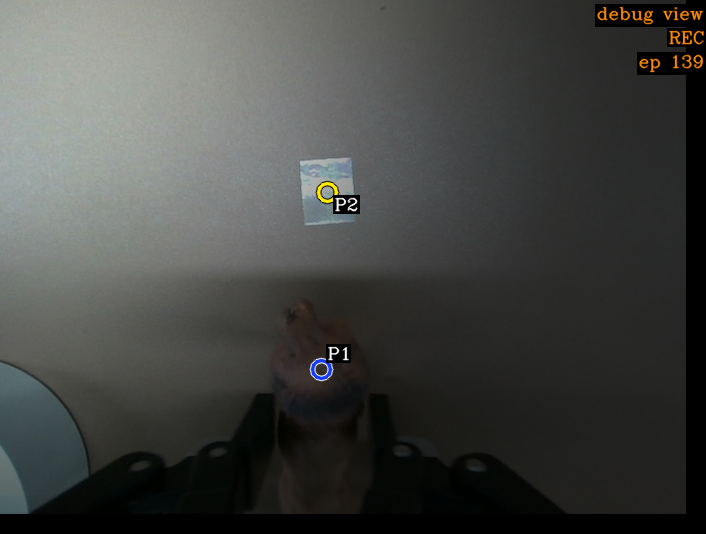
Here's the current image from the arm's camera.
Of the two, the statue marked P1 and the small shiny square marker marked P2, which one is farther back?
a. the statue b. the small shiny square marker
b.
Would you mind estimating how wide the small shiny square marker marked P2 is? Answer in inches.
0.9 inches.
